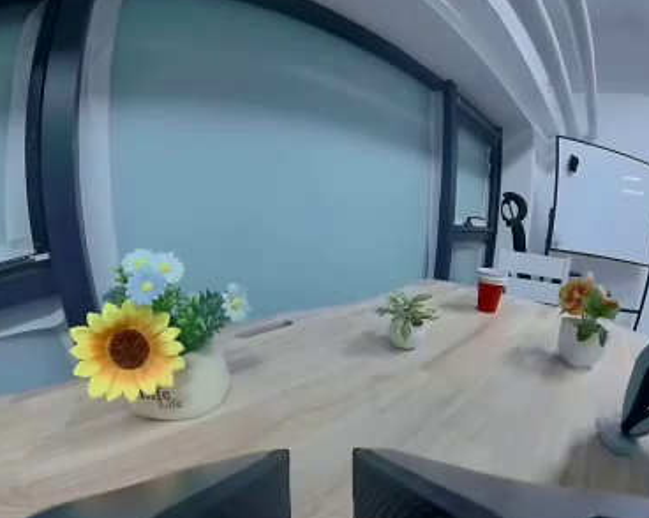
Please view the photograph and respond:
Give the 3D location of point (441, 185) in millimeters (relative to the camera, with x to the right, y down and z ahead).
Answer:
(664, -439, 1471)

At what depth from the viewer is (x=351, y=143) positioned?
109.8 cm

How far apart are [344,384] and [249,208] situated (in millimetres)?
694

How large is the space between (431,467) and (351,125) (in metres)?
1.204

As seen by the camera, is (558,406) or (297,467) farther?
(558,406)

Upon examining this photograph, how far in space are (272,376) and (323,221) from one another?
0.779m

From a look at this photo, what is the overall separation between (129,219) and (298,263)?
0.574m

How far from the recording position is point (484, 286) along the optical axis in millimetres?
577

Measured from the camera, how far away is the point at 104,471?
15.3 centimetres

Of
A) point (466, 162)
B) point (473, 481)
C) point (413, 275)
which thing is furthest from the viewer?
point (466, 162)

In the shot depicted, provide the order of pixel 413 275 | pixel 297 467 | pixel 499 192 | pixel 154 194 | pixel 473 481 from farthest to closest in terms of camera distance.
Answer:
1. pixel 499 192
2. pixel 413 275
3. pixel 154 194
4. pixel 297 467
5. pixel 473 481

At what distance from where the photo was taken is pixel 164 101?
66.9 cm

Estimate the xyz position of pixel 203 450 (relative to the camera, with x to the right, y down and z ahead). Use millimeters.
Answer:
(-120, 179, 198)

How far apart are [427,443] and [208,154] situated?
0.872 metres

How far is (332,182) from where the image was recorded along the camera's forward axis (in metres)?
1.058

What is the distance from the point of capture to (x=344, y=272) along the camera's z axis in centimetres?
114.3

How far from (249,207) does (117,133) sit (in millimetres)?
443

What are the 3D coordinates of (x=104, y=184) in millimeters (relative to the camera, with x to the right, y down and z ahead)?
(-568, -224, 592)

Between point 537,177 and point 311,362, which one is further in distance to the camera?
point 537,177

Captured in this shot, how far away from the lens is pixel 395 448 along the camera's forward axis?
7.95 inches

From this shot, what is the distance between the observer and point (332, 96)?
1016 mm

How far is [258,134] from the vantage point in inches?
33.66
